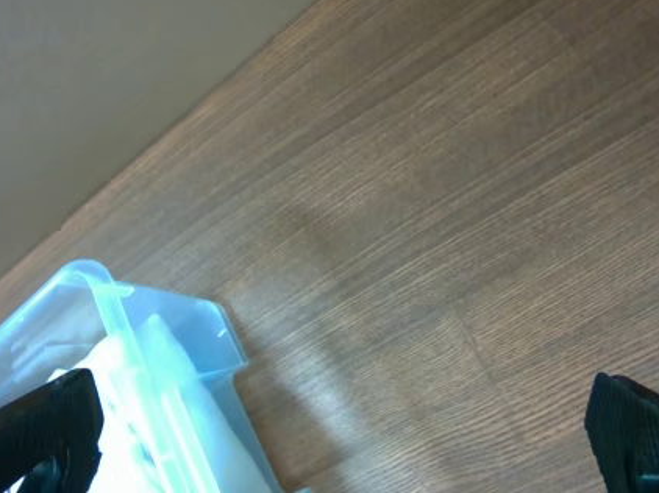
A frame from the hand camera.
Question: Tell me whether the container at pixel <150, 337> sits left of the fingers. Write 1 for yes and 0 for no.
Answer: 1

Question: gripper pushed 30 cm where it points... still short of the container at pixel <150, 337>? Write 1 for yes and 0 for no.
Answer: 0

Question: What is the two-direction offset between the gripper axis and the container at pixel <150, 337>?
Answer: left by 12.8 cm and down by 13.0 cm

